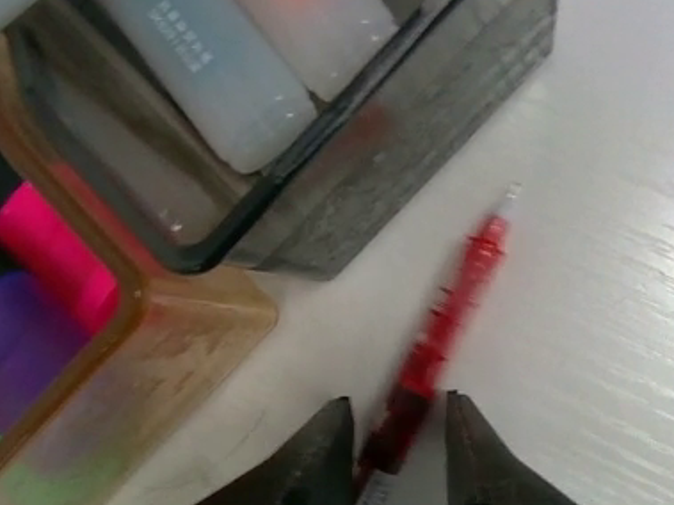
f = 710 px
* **the thin red pen located at (456,301) sideways distance from gripper (centimeters):** right by 1.2
* **the thin red pen located at (456,301) forward offset from the fingertips along the tool axis (centimeters):** 2.1
* **the pale-blue highlighter located at (198,43) forward offset from the fingertips along the tool axis (centimeters):** 6.0
* **the pale-blue highlighter located at (198,43) sideways distance from gripper (centimeters):** left by 4.2
